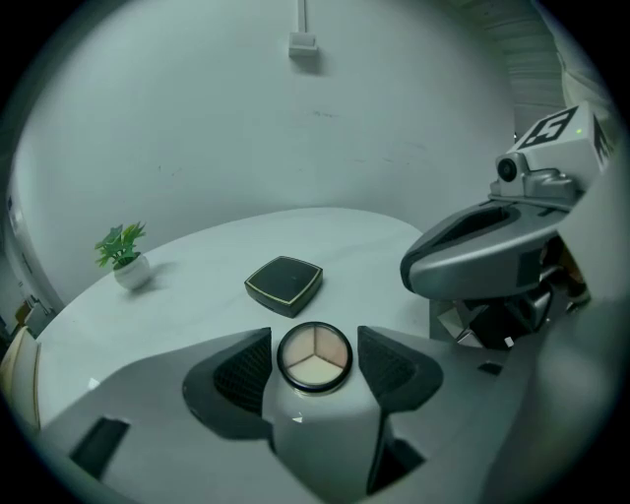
Give me the direct distance from the spot at pixel (223, 294) to the round compact located at (314, 356). Reply in plain English.
Just about 131 mm.
Give me the direct distance from the spot at pixel (225, 310) to the spot at pixel (372, 317). Reply in plain English.
Just about 149 mm.
Give me the direct distance from the spot at pixel (402, 339) to the spot at pixel (246, 170). Reply in plain English.
Just about 551 mm.
Give me the direct distance from the spot at pixel (236, 199) to the spot at pixel (330, 220). Reply in plain English.
Just about 334 mm.
I want the one farther from the camera, the spot at pixel (223, 294) or the round compact located at (314, 356). Reply in plain English.
The spot at pixel (223, 294) lies farther out.
Say which is nearer to the lens: the spot at pixel (372, 317) or the spot at pixel (236, 199). Reply in plain English.
The spot at pixel (372, 317) is closest.
Is the spot at pixel (330, 220) less than 700 mm away from where the picture was taken?
yes
Relative to the camera, is the spot at pixel (402, 339) nearer than the spot at pixel (225, 310)?
yes
